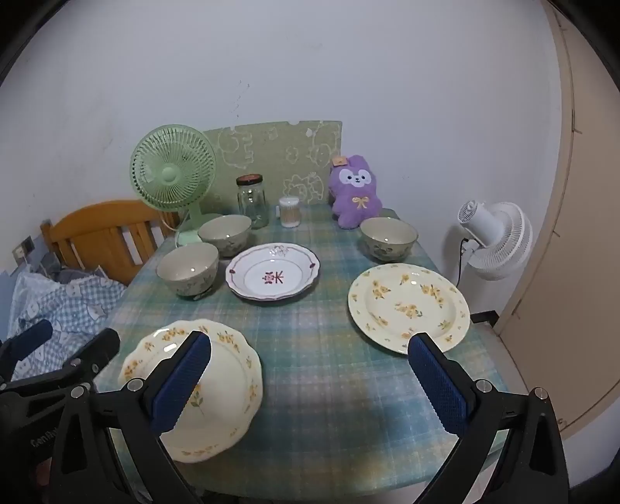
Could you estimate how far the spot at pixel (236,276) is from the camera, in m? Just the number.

0.434

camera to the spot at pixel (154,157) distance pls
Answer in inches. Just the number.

16.0

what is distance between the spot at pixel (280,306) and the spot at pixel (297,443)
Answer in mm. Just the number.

227

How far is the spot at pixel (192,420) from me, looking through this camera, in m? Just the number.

0.221

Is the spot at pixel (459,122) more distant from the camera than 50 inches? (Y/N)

N

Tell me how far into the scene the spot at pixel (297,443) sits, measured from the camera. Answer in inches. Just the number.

8.4

